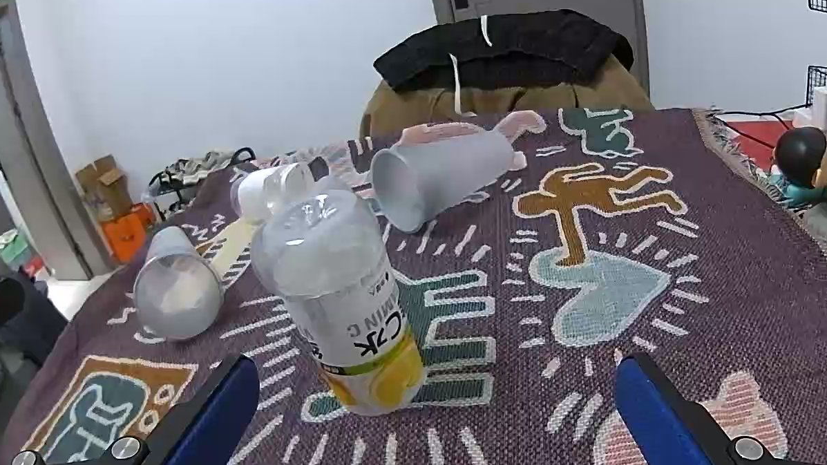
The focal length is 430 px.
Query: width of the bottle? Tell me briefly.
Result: About 5.6 cm.
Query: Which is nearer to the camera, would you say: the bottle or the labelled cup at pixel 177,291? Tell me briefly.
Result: The bottle is in front.
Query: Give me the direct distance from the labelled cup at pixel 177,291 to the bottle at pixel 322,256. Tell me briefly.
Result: About 23.3 cm, straight-line.
